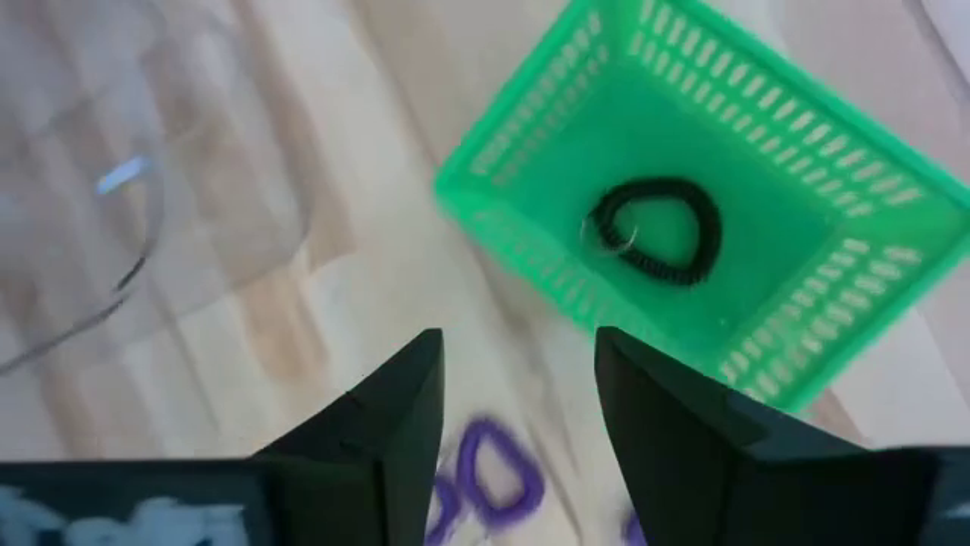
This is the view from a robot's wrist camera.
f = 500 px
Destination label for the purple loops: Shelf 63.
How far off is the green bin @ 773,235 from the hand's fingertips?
Close to 6.3 inches.
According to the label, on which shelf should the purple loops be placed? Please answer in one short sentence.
The purple loops should be placed on Shelf 63.
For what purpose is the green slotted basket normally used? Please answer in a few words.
Holding and organizing small items.
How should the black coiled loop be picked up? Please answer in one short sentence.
Grip one side of the coil gently and lift it straight up without stretching it.
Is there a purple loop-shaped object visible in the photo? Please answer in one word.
Yes
